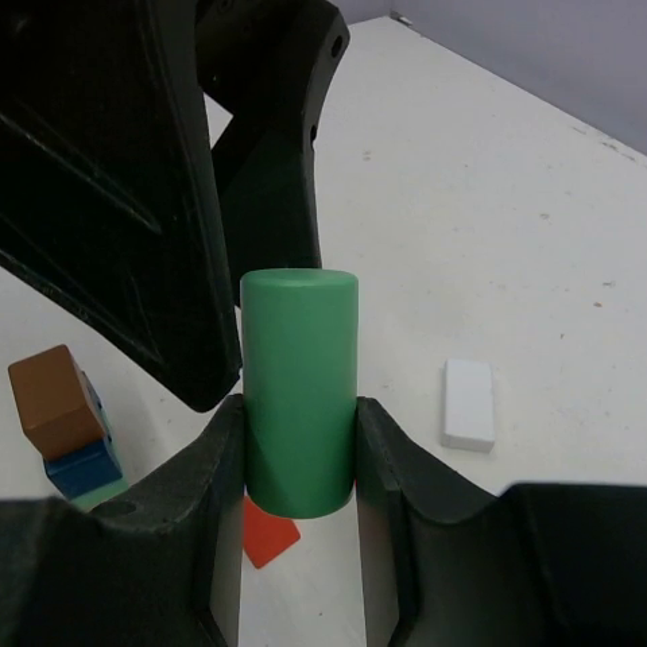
width of the white block located at (469, 410) ... 0.031 meters
the red square block located at (268, 535) distance from viewpoint ... 0.284 meters
